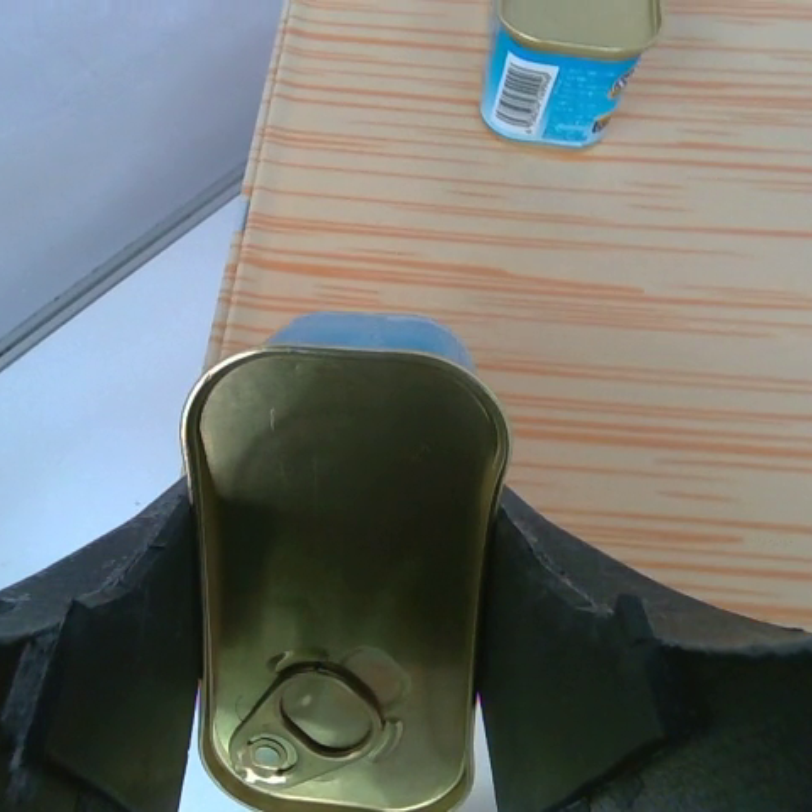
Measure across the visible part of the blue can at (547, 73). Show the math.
Physical size: about 4.9 cm
Endpoints: (488, 73), (631, 73)
Size in pixels = 631 - 488 = 143 px
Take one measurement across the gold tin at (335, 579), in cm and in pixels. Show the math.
Physical size: about 4.8 cm
Endpoints: (202, 579), (481, 579)
Size in pixels = 481 - 202 = 279 px
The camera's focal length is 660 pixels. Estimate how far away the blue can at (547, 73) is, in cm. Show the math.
Distance = focal length * physical size / size in pixels = 660 * 4.9 / 143 = 22.6 cm
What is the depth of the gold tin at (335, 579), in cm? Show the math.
Distance = focal length * physical size / size in pixels = 660 * 4.8 / 279 = 11.4 cm
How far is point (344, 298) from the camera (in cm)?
22.8
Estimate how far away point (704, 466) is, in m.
0.203
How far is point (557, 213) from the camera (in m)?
0.244
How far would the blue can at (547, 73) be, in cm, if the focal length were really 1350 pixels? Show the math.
Distance = focal length * physical size / size in pixels = 1350 * 4.9 / 143 = 46.3 cm
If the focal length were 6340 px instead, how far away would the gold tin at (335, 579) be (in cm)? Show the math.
Distance = focal length * physical size / size in pixels = 6340 * 4.8 / 279 = 109.1 cm
